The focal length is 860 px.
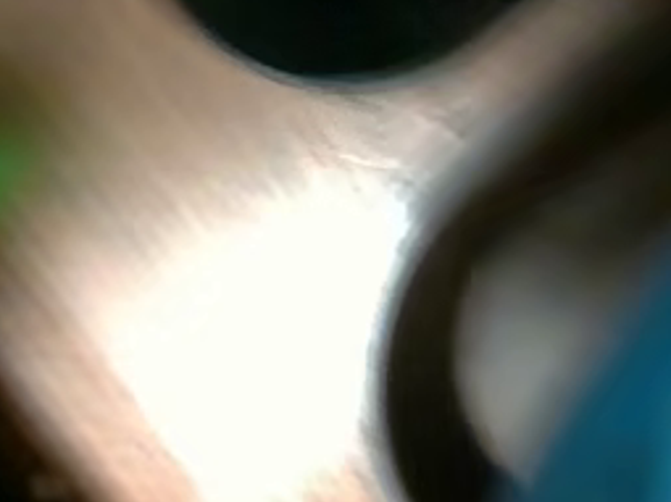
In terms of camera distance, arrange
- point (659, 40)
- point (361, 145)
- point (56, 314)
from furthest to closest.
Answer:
point (56, 314)
point (361, 145)
point (659, 40)

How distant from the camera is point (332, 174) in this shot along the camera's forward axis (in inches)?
5.32

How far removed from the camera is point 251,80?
136 mm

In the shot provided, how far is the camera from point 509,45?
11.9 cm

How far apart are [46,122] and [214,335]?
45mm

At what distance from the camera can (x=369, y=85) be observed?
0.13 m

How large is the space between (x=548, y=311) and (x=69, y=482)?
0.11 meters

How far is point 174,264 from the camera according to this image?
152 mm

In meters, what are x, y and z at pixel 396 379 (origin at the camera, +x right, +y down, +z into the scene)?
(0.010, 0.021, 0.141)

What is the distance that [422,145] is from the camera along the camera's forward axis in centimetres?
12.8

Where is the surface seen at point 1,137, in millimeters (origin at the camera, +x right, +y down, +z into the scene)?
(-56, -19, 157)

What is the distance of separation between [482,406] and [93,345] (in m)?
0.07

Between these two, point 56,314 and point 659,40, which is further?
point 56,314

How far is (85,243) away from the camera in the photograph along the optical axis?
0.16 m

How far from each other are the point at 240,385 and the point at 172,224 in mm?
30

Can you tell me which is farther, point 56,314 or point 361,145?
point 56,314

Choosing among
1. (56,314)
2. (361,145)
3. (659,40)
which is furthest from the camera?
(56,314)

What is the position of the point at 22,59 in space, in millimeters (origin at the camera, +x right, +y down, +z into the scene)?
(-50, -31, 150)

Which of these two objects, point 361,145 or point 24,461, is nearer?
point 361,145

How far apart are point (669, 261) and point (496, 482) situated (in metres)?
0.05

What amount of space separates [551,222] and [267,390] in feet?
0.20

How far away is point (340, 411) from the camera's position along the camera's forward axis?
0.15m

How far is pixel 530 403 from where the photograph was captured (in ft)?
0.44
